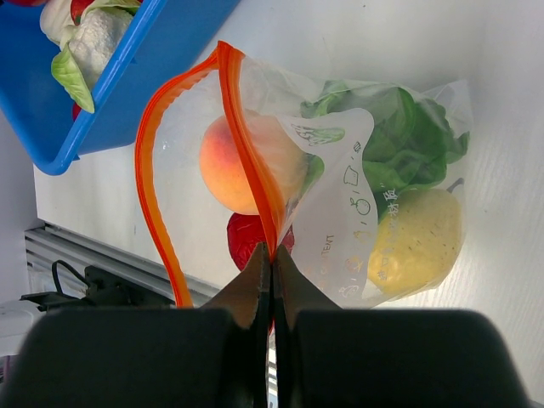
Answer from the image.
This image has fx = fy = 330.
> Which has more distance from the camera: the surface at column 84, row 54 or the surface at column 156, row 265?
The surface at column 156, row 265.
> Find the distance between the surface at column 36, row 373 and the camera.
3.1 centimetres.
> The surface at column 87, row 139 — depth?
38.1 centimetres.
